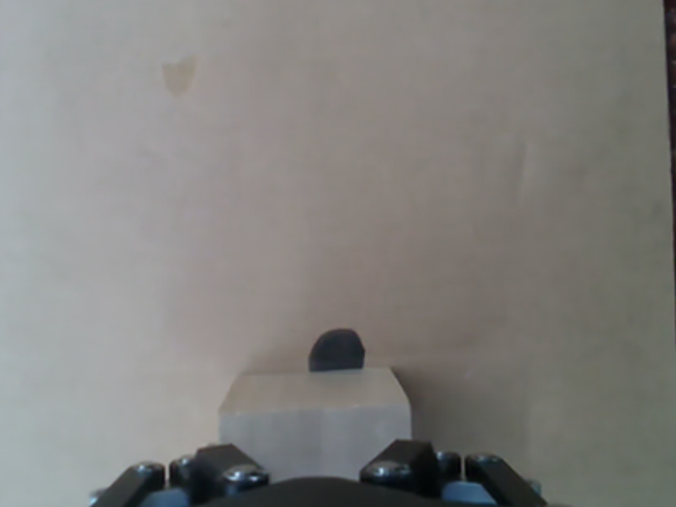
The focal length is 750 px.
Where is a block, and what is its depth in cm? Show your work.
Position in the image: (310, 420)
Edges: (219, 431), (409, 420)
Apparent size = sqrt((409 - 219)^2 + (431 - 420)^2) = 190 px
Physical size ≈ 5.1 cm
Distance = focal length * physical size / apparent size = 750 * 5.1 / 190 = 20.1 cm
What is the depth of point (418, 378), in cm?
29.3
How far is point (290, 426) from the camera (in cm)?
19.8
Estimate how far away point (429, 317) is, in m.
0.29
